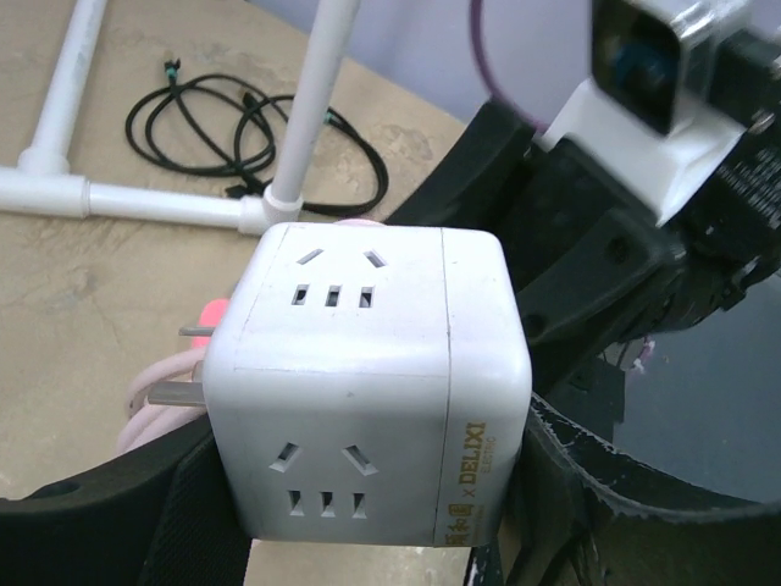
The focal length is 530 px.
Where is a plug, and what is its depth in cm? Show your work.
Location: (369, 371)
Opposite edges: (202, 379), (529, 390)
Size in pixels = sqrt((529 - 202)**2 + (390 - 379)**2) = 327 px
Actual size ~ 5.6 cm
Depth = focal length * actual size / size in pixels = 530 * 5.6 / 327 = 9.1 cm
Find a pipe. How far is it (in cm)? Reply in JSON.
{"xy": [45, 158], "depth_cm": 40.6}
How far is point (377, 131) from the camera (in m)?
0.641
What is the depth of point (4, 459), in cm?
31.6
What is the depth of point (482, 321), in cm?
9.6
